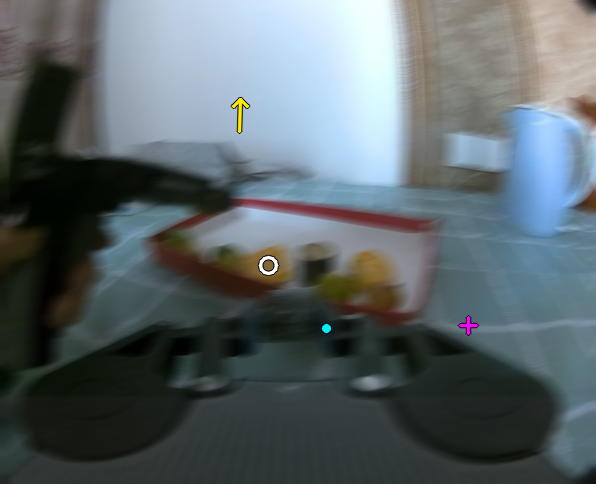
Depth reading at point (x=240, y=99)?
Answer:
Its depth is about 81.6 cm.
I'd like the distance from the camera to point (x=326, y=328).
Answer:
10.4 cm.
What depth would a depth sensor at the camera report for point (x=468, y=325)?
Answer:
It's roughly 20.1 cm from the lens.
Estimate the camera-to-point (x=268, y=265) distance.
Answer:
Approximately 27.7 cm.
